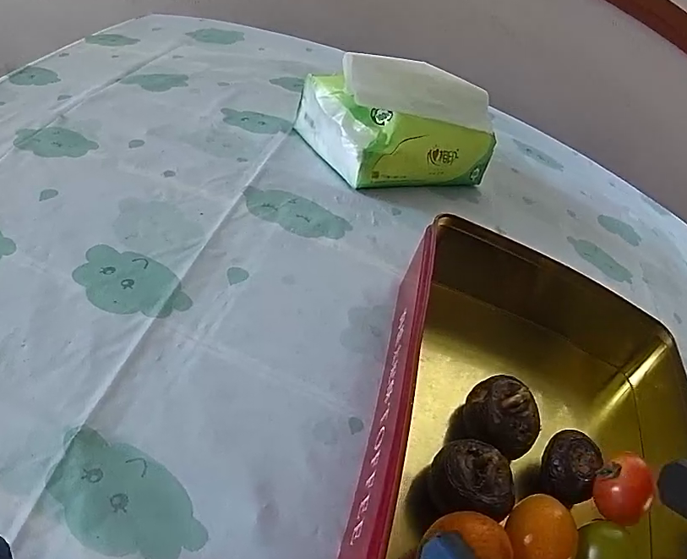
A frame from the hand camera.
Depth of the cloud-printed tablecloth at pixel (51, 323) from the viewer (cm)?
Depth: 21 cm.
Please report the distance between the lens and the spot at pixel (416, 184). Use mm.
Estimated at 395 mm.
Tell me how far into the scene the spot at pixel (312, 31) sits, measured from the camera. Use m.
0.83 m or so.
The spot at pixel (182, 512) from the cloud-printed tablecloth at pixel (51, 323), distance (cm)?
~11 cm
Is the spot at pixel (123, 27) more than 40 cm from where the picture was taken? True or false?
True
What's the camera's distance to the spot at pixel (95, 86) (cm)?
Maybe 42 cm.
